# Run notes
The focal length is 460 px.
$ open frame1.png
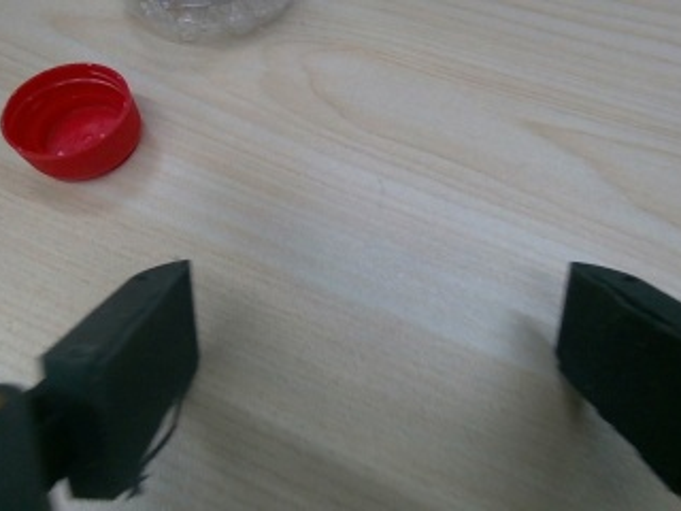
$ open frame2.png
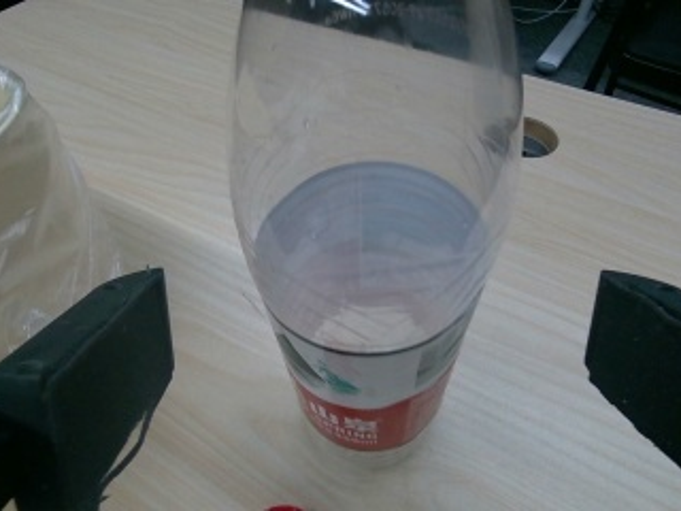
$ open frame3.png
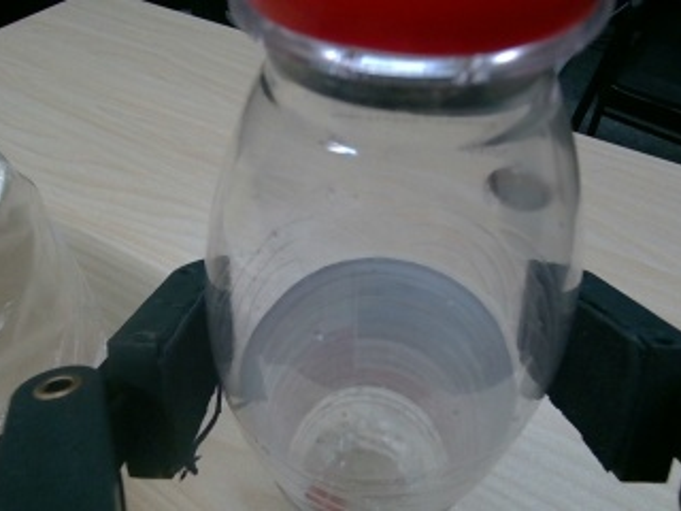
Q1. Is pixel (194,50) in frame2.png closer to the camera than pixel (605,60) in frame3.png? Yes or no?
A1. yes

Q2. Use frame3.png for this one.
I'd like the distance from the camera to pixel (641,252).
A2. 30.4 cm

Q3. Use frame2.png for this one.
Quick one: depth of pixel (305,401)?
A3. 16.0 cm

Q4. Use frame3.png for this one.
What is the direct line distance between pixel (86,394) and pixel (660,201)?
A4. 38.7 cm

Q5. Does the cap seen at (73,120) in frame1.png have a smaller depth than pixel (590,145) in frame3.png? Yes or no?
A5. yes

